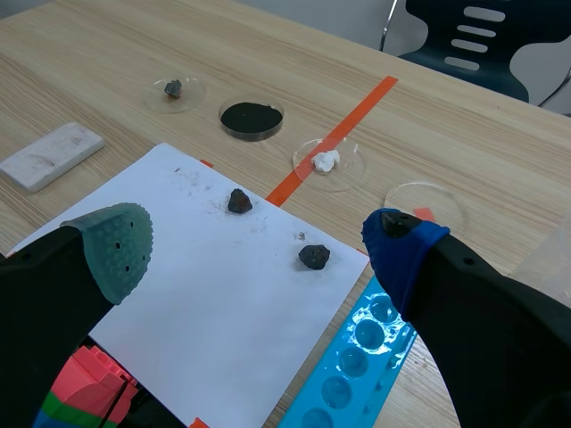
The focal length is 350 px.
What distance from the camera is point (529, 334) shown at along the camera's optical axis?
0.211 ft

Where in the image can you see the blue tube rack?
(352, 366)

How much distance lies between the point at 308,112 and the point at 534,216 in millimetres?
314

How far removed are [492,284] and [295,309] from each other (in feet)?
0.870

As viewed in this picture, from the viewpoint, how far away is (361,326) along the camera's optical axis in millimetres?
243

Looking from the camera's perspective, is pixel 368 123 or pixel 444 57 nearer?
pixel 368 123

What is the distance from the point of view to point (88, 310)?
0.096 meters

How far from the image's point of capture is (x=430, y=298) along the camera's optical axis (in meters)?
0.093

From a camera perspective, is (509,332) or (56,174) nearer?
(509,332)

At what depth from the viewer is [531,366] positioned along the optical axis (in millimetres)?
64

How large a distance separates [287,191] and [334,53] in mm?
323

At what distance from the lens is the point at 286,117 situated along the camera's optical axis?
0.493 meters

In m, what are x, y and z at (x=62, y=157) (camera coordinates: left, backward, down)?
(0.276, -0.415, -0.066)

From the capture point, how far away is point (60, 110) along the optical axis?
0.490 metres

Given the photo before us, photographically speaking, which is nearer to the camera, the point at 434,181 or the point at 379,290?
the point at 379,290

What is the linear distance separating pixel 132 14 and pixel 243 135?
0.432m

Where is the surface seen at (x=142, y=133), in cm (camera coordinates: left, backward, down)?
(19.9, -46.5, -10.6)

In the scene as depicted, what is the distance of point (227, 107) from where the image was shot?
0.500 m
